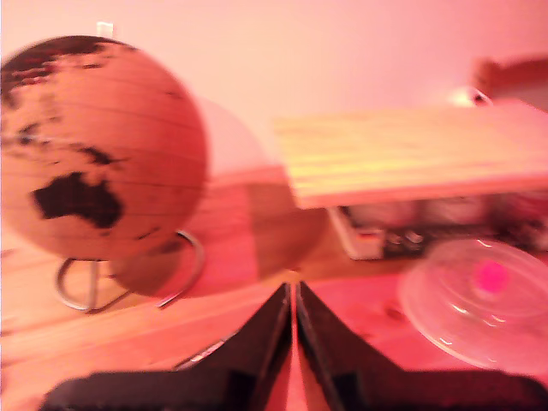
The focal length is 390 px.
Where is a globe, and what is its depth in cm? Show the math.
Position in the image: (105, 145)
Endpoints: (104, 38), (104, 259)
Size in pixels = 259 - 38 = 221 px
Real size ≈ 22.4 cm
Depth = focal length * real size / size in pixels = 390 * 22.4 / 221 = 39.5 cm
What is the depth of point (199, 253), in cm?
58.3
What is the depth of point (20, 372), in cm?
41.3
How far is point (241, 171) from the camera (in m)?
0.830
